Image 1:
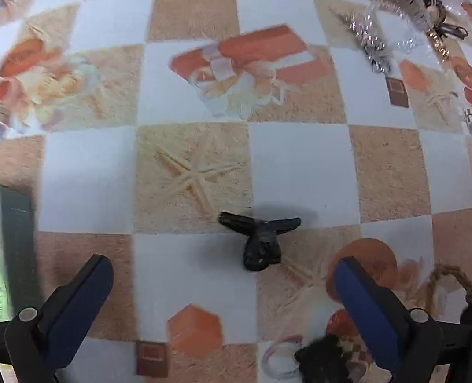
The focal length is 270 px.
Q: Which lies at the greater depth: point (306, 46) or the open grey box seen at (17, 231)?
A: point (306, 46)
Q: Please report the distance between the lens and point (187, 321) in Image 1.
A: ~137 mm
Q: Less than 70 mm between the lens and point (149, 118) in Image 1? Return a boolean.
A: false
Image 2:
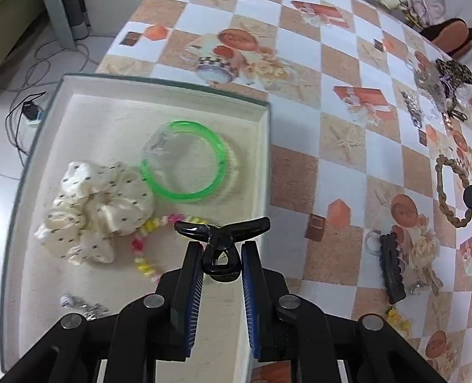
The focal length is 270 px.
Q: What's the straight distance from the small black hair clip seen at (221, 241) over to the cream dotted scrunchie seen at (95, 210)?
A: ~130 mm
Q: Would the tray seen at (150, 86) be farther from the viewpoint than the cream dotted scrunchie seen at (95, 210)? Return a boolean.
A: true
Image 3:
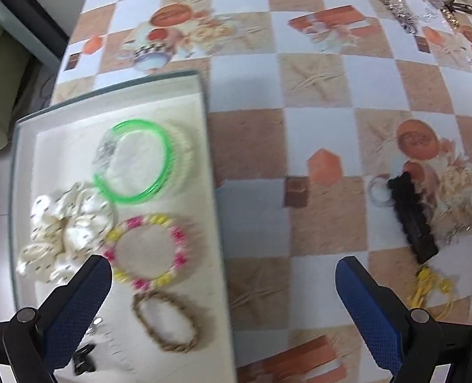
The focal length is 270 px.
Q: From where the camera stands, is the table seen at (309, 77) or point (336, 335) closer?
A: point (336, 335)
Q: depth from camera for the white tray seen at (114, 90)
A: ~217 mm
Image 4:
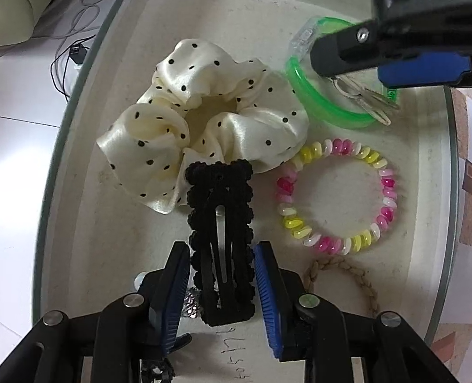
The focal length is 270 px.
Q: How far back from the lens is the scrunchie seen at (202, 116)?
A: ~121 mm
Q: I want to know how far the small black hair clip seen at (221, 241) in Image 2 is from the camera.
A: ~119 mm
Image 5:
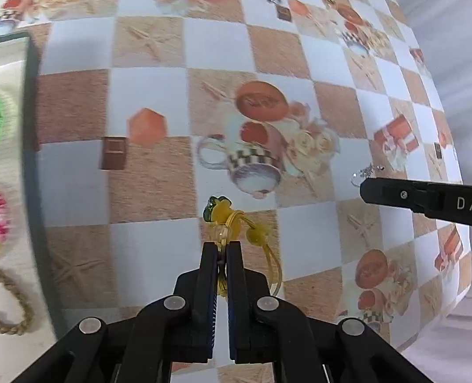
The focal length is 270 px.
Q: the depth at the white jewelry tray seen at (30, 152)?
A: ~156 mm
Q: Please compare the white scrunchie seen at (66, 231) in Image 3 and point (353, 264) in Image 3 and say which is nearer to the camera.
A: point (353, 264) in Image 3
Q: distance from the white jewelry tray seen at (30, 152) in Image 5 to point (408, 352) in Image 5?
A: ~478 mm
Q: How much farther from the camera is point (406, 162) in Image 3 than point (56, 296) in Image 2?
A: 29 mm
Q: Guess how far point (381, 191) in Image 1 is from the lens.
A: ~159 mm
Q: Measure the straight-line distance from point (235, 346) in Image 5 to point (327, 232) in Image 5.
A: ~197 mm
